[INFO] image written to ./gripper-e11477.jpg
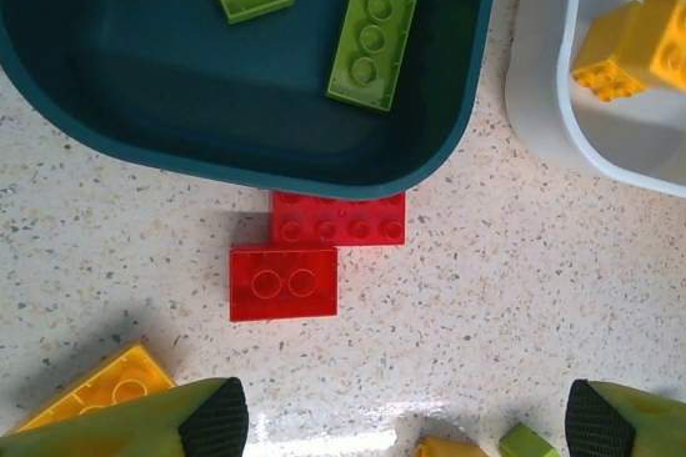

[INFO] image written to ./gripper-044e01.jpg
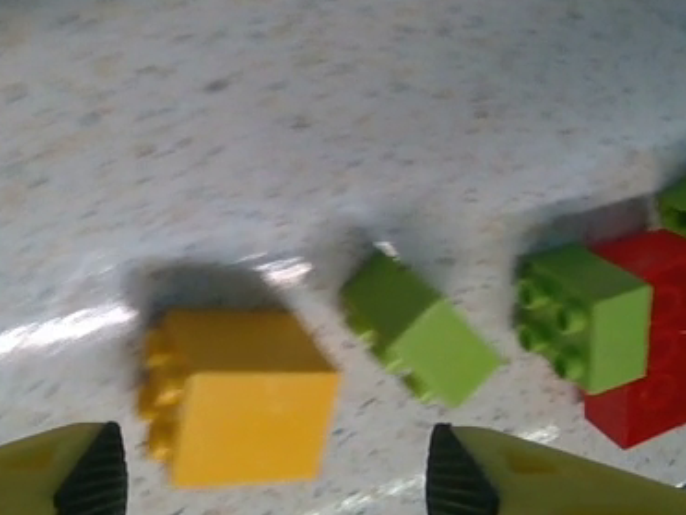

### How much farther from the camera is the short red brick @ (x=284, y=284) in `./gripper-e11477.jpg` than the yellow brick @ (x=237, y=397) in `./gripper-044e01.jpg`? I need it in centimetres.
5.3

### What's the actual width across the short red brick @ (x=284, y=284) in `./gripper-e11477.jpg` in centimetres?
3.1

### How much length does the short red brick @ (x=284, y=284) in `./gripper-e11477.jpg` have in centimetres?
4.7

